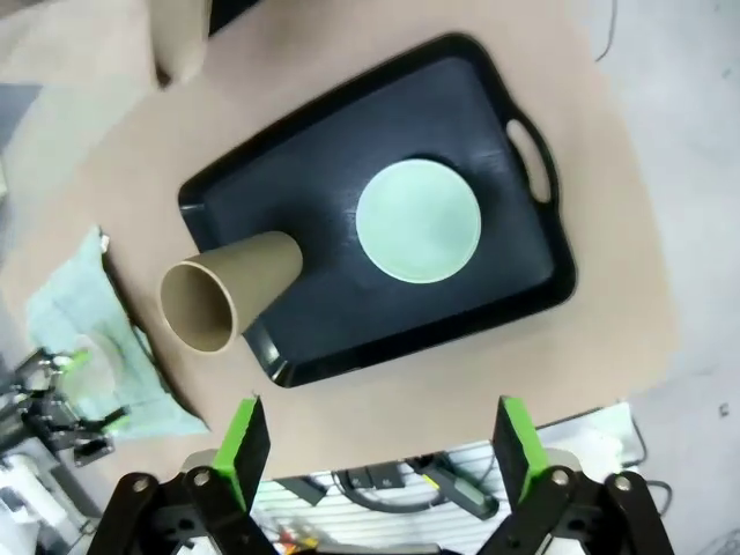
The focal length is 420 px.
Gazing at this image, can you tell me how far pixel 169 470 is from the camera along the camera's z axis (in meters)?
0.71

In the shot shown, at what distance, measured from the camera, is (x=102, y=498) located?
9.127 ft

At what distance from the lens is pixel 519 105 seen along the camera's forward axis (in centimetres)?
36.7

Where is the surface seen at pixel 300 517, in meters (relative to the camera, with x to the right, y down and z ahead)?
(-0.178, 0.540, 0.871)

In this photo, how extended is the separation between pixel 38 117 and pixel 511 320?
0.80 m

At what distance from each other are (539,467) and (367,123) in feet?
1.25

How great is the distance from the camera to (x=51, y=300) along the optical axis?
61.1cm

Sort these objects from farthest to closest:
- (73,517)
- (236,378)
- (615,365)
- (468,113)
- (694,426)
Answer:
(73,517), (694,426), (236,378), (615,365), (468,113)

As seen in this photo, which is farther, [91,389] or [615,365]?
[91,389]

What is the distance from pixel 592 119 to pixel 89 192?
680 millimetres

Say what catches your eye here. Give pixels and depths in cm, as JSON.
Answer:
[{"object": "tall tan-brown tapered cup", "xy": [232, 290], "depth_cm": 32.4}, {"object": "tan tabletop", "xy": [105, 152], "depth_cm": 49.9}, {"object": "round mint-green bowl", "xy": [416, 221], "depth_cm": 38.0}, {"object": "black handled plastic tray", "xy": [348, 152], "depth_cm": 42.2}]

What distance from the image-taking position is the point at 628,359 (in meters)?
0.42

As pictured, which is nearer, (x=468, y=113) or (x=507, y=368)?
(x=468, y=113)

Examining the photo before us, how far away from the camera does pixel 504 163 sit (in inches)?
15.30

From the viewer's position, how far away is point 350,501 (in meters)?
0.80

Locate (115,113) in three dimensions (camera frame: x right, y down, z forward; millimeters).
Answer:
(-371, -246, 479)

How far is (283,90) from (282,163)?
0.269ft

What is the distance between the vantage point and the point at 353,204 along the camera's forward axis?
1.442 feet
